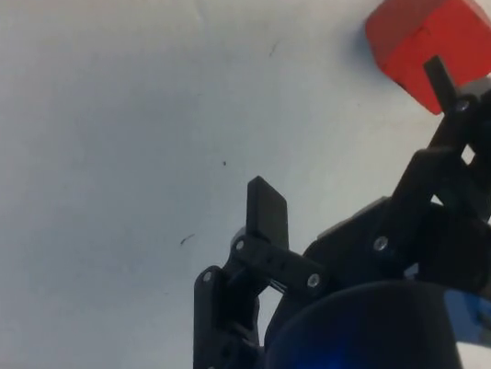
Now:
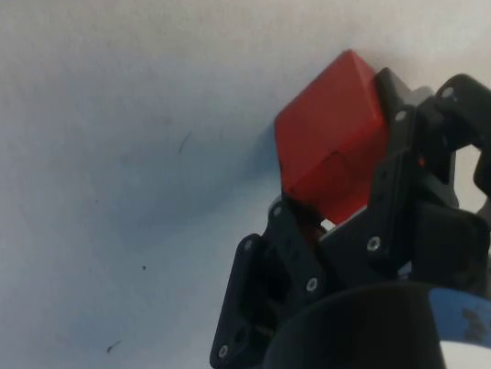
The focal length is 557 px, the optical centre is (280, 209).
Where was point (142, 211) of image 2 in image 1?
[232, 107]
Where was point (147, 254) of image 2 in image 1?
[229, 150]
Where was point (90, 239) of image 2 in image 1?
[186, 130]
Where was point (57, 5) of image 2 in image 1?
out of view
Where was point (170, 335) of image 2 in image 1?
hidden
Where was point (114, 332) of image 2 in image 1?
[190, 225]
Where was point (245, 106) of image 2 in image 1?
[328, 16]
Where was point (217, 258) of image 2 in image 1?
[285, 160]
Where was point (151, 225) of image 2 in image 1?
[236, 122]
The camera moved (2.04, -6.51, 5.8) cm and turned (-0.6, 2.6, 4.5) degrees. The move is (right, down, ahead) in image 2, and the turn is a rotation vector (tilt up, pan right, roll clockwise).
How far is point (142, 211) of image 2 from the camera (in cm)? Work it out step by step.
Same point in image 1: (232, 107)
Lens distortion: small
Without the rotation = (232, 107) rotated by (0.6, -2.6, -4.5) degrees = (198, 106)
Disparity in y = 106 - 211 = -105 px
Pixels from centre = 106 - 209 = -103 px
Depth = (focal length * move down - pixels from centre * move ahead) / disparity = (557 * (-6.51) - (-103) * 5.8) / (-105) = (-3626.07 - (-597.4)) / (-105) = -3028.67 / (-105) = 28.8 cm
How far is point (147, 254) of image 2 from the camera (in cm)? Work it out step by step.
Same point in image 1: (229, 150)
Lens distortion: small
Without the rotation = (229, 150) rotated by (0.6, -2.6, -4.5) degrees = (199, 149)
Disparity in y = 149 - 254 = -105 px
Pixels from centre = 149 - 209 = -60 px
Depth = (focal length * move down - pixels from centre * move ahead) / disparity = (557 * (-6.51) - (-60) * 5.8) / (-105) = (-3626.07 - (-348)) / (-105) = -3278.07 / (-105) = 31.2 cm
